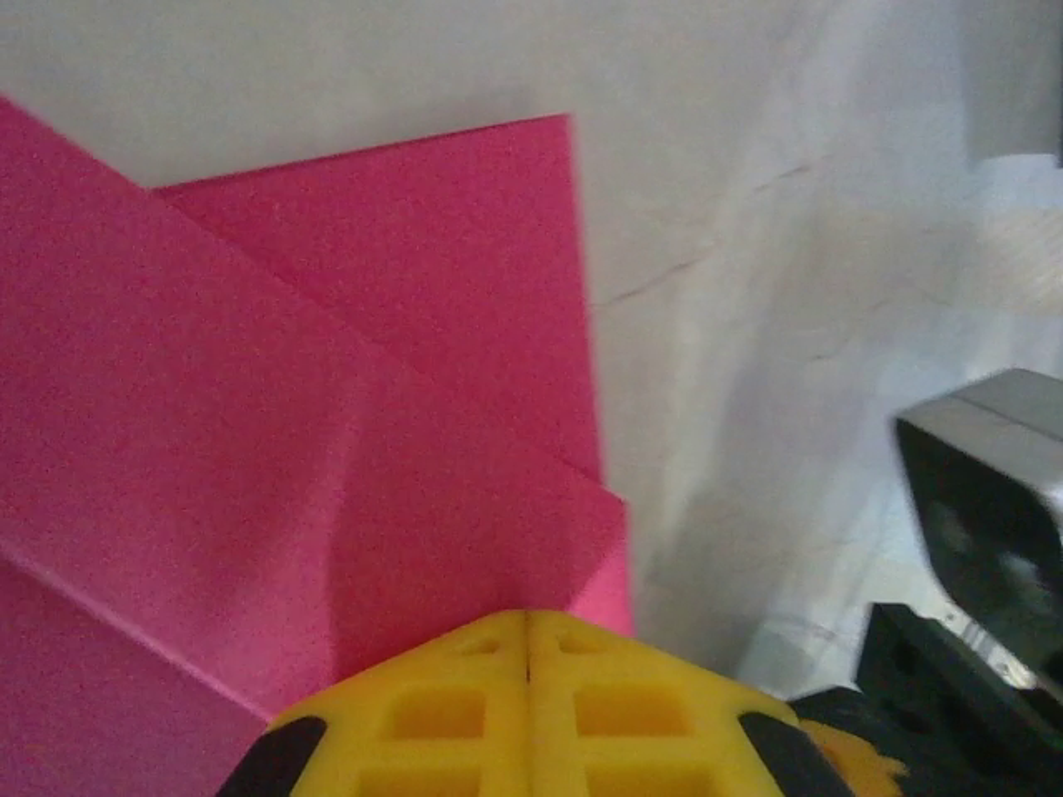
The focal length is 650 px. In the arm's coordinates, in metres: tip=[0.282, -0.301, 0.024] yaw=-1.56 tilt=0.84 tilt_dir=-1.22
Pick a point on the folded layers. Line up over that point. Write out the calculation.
Folded layers: at (334, 417)
Where the gripper would land: (505, 635)
Offset right in the image ≈ -0.026 m
Offset up in the image ≈ 0.037 m
Image right, in the arm's axes = (cos(yaw), sin(yaw)) = (cos(-1.56), sin(-1.56)) = (0.011, -1.000)
Image up, in the arm's axes = (-sin(yaw), cos(yaw)) = (1.000, 0.011)
Move = offset right * image right + offset up * image up = -0.026 * (0.011, -1.000) + 0.037 * (1.000, 0.011) = (0.037, 0.026) m
New position = tip + move = (0.282, -0.301) + (0.037, 0.026) = (0.319, -0.275) m
Distance to move = sqrt(0.037^2 + 0.026^2) = 0.045 m
Lined up before moving (within 0.02 m)? 0.045 >= 0.02, so no
